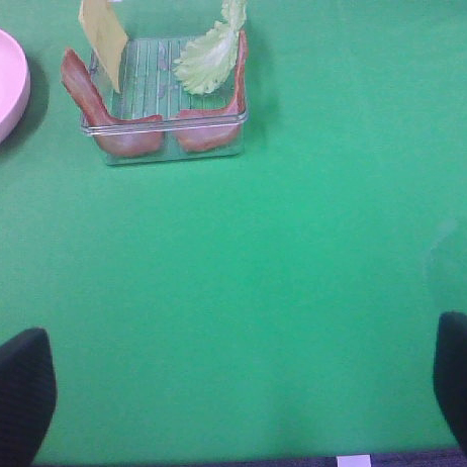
**Question:** If we only count the gripper's forward direction, how far is the bacon @ (76, 78) from the fingertips?
**Answer:** about 12.2 inches

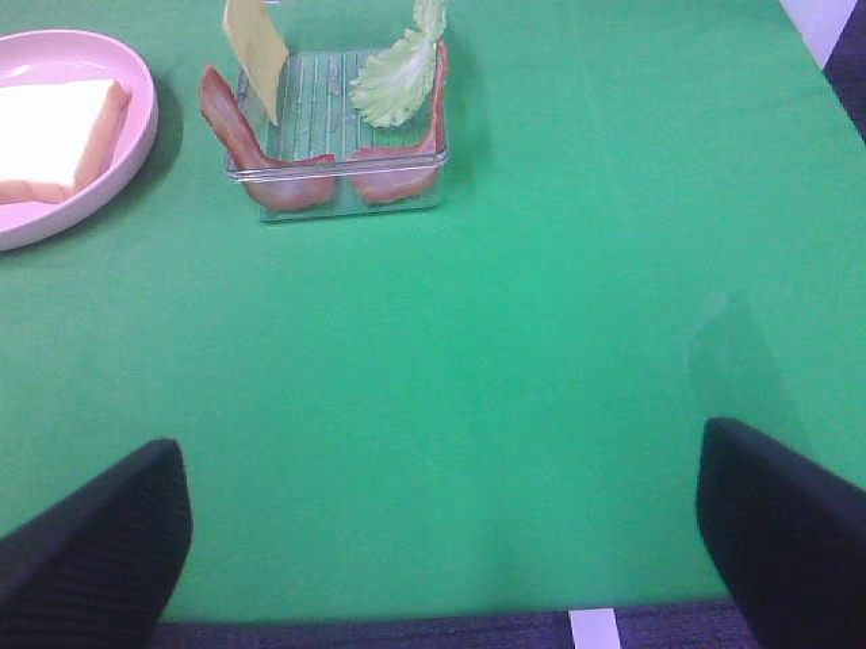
**Question:** If we only count the gripper's forward direction, how far is the bacon @ (299, 192) from the fingertips?
**Answer:** about 12.4 inches

